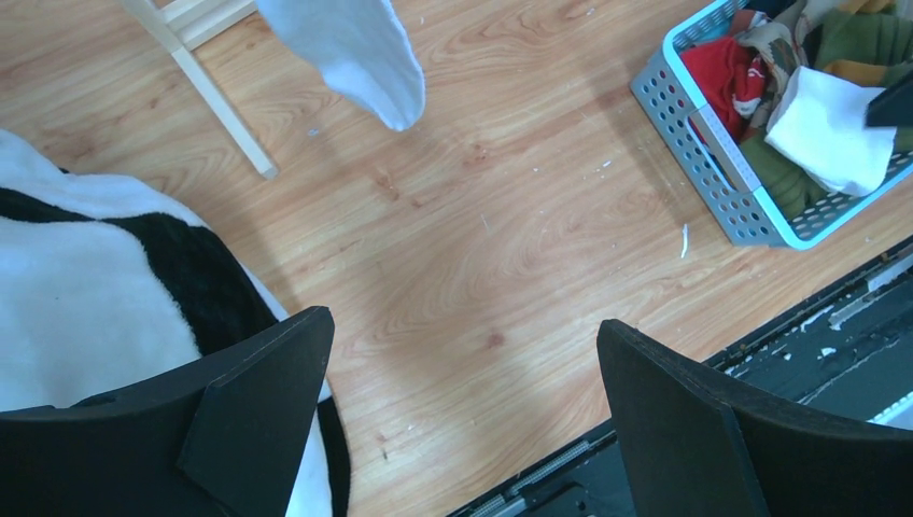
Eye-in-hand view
To push the basket seen at (756, 225) off the farther of the photo's left and right edges, which side of it do I poke, right or left? Return JSON. -> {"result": "right"}
If the arm reached for the image centre instead of the white fabric seen at (819, 135), which way would it be off from the white fabric seen at (819, 135), left or right? Return JSON. -> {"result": "left"}
